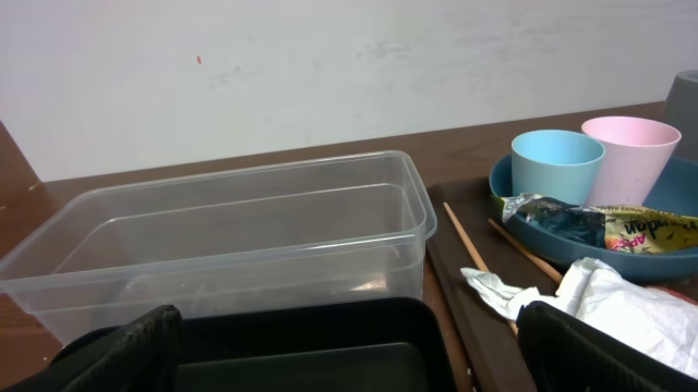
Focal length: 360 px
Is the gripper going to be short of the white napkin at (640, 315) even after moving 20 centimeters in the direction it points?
no
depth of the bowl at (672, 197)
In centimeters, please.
around 33.9 centimeters
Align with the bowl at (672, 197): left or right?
right
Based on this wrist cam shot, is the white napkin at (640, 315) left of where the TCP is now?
no
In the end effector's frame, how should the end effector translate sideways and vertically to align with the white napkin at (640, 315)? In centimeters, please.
right by 19.5 centimeters; down by 10.4 centimeters
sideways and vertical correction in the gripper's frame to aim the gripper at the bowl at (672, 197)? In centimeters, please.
right by 31.0 centimeters; down by 7.8 centimeters
